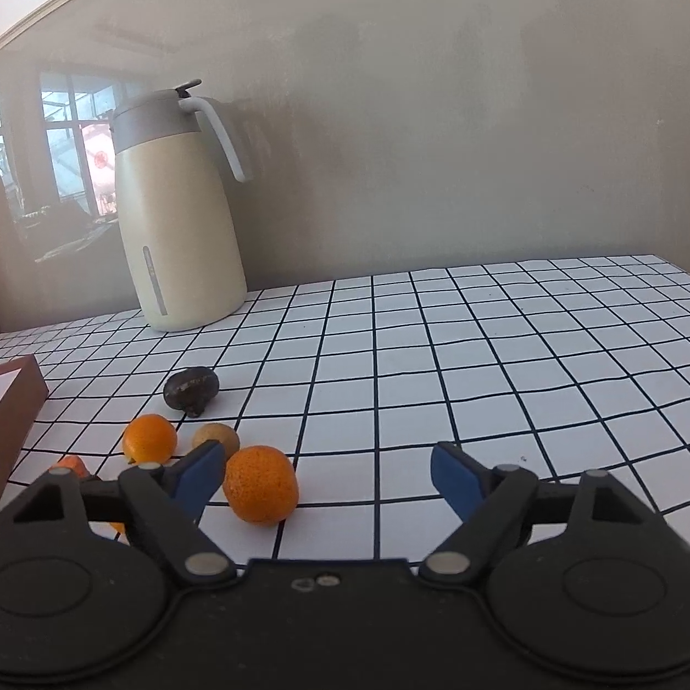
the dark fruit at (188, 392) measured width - 3 centimetres
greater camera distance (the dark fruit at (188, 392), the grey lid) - the grey lid
